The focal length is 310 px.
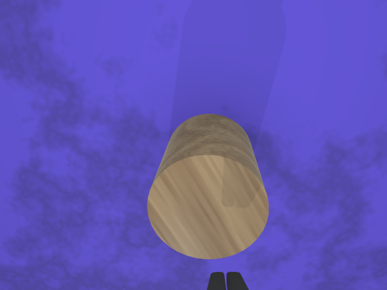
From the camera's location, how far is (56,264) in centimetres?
22.9

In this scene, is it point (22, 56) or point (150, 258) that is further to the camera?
point (150, 258)

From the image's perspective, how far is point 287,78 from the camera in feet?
0.557

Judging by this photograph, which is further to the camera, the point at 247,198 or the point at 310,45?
the point at 310,45

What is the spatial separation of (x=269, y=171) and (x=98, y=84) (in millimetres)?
115

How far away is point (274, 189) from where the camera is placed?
195 millimetres

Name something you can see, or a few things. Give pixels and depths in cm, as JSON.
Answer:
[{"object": "cylinder", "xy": [208, 190], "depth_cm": 12.8}]

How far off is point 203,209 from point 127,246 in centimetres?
11.0

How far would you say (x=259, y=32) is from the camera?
0.162 meters

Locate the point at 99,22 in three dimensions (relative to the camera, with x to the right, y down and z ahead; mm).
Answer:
(-51, -66, 165)

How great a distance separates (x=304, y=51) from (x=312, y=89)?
2.1 centimetres

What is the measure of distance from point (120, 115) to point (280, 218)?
0.122 m

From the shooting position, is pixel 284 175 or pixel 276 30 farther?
pixel 284 175

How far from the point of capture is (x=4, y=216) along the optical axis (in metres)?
0.216

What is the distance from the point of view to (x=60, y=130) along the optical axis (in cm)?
18.9

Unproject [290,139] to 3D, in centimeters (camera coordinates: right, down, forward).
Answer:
(5.7, -0.3, 18.2)

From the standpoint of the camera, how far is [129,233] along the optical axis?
21.4 centimetres

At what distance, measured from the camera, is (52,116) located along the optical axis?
0.611ft
